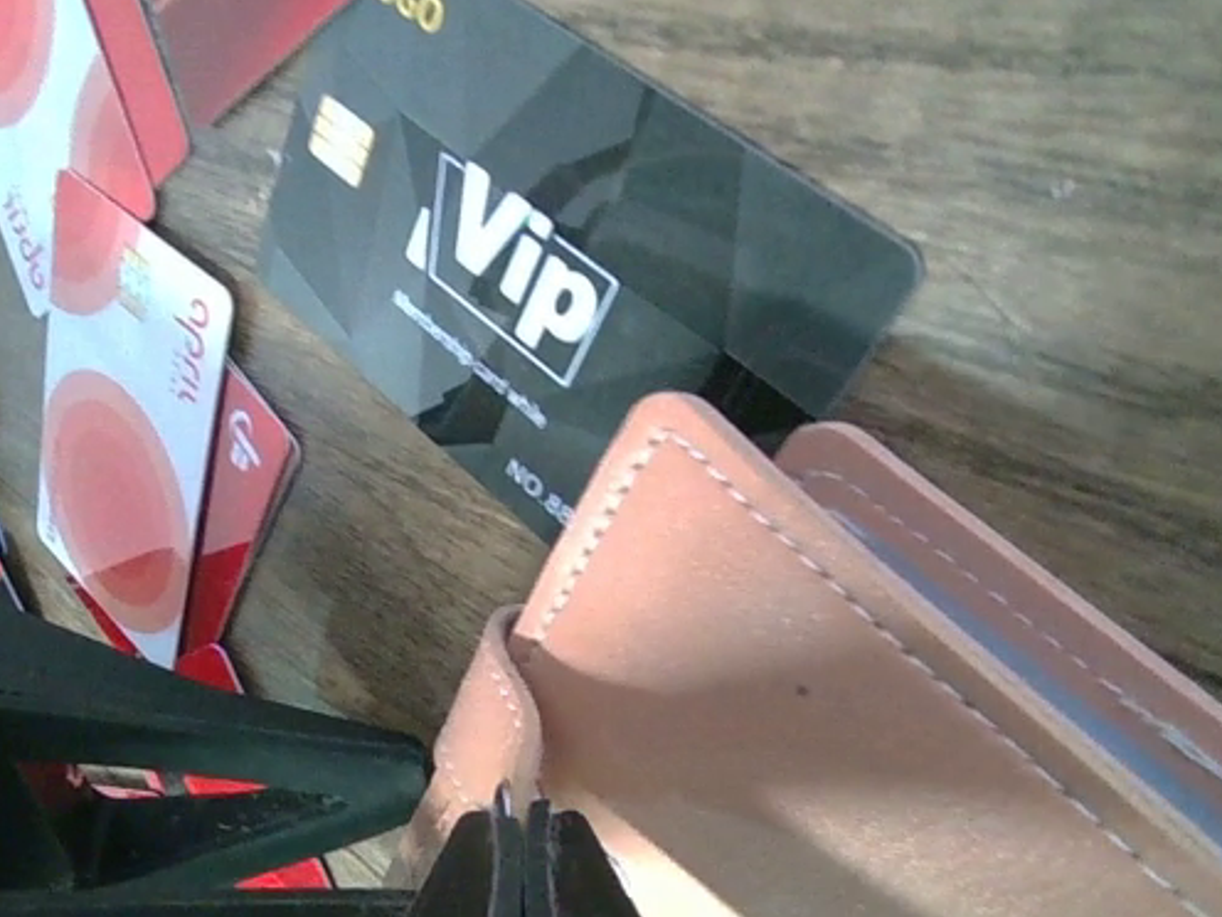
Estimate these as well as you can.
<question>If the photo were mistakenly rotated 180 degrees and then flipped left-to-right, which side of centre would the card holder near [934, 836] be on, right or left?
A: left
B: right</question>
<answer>B</answer>
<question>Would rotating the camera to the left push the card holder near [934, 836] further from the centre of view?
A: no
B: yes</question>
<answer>B</answer>
